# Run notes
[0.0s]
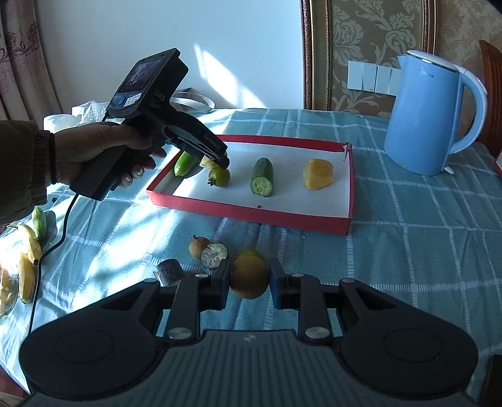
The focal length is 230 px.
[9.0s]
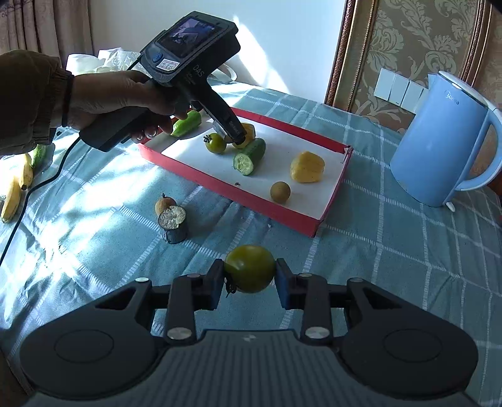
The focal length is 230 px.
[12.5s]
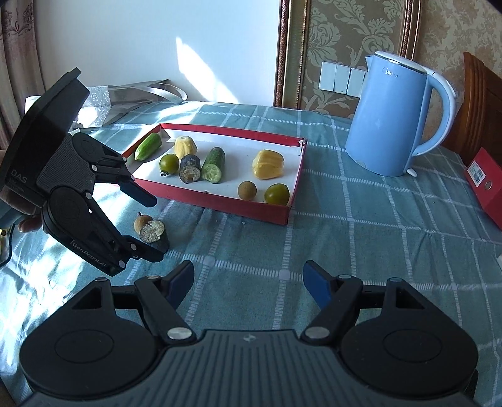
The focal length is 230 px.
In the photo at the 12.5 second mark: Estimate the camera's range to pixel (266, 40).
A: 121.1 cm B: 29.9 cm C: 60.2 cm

C

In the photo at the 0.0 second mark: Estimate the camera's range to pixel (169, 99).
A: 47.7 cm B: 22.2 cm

B

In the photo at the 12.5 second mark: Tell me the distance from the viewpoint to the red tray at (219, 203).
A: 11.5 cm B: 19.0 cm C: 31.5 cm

C

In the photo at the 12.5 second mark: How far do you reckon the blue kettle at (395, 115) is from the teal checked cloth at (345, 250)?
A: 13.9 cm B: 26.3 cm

B

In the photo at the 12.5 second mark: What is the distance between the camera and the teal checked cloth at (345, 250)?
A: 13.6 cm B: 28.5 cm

B

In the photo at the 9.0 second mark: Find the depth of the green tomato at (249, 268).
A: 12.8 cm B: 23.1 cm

A

